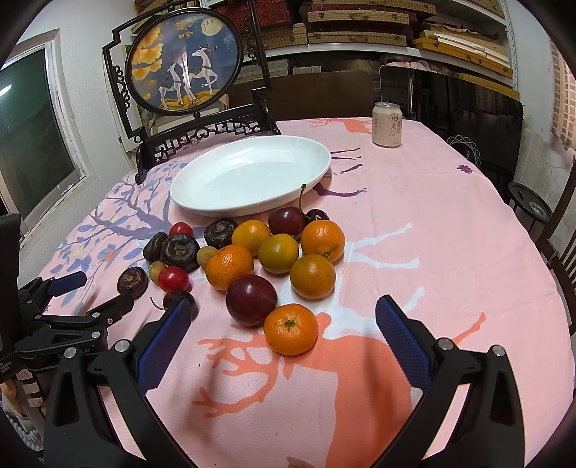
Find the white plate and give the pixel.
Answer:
(202,205)

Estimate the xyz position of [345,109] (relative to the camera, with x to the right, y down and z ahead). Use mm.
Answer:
(325, -673, 1018)

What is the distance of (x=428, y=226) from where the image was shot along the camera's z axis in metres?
0.215

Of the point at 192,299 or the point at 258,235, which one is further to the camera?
the point at 258,235

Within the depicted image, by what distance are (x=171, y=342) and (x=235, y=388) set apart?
0.077 meters

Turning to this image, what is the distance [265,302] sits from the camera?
0.511 ft

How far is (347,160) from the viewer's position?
1.183ft

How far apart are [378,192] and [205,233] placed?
22.8cm

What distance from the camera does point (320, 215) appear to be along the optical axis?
22.6cm

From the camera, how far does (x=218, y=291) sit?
201mm

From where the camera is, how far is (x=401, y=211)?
0.797 feet

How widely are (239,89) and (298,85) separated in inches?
13.80

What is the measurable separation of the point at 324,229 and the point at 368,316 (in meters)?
0.084

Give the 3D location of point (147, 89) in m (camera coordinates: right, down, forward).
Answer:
(-0.345, -0.366, 0.384)

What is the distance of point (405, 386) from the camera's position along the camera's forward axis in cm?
10.9

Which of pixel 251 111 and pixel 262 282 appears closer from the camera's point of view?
pixel 262 282

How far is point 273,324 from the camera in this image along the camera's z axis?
0.467 feet

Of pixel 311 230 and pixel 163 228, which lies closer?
pixel 311 230
